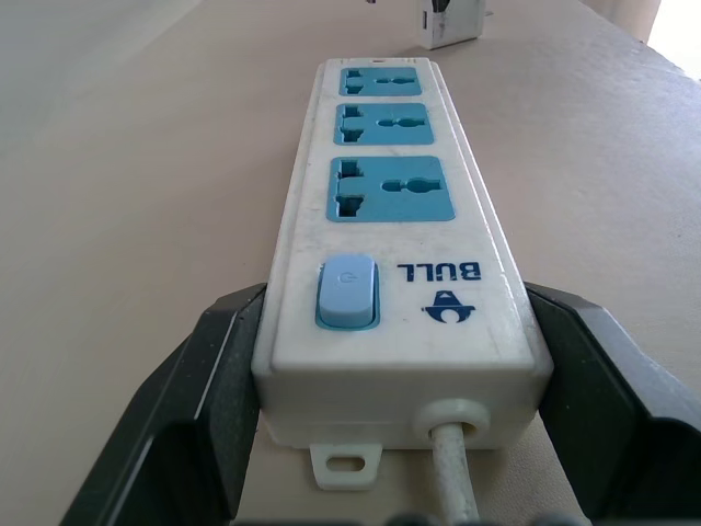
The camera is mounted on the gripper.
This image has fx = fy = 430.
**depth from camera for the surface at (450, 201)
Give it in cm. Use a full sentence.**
In camera coordinates, the surface at (450, 201) has a depth of 11.5 centimetres.

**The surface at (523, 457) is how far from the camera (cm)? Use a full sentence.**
The surface at (523, 457) appears at a camera distance of 9.5 centimetres.

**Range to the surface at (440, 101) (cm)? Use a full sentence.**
In camera coordinates, the surface at (440, 101) has a depth of 16.5 centimetres.

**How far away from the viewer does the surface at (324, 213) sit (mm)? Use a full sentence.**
Relative to the camera, the surface at (324, 213) sits at a depth of 113 millimetres.

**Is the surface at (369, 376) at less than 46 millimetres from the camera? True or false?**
false

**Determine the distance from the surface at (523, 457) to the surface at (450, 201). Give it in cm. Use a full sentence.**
The distance of the surface at (523, 457) from the surface at (450, 201) is about 6.4 centimetres.

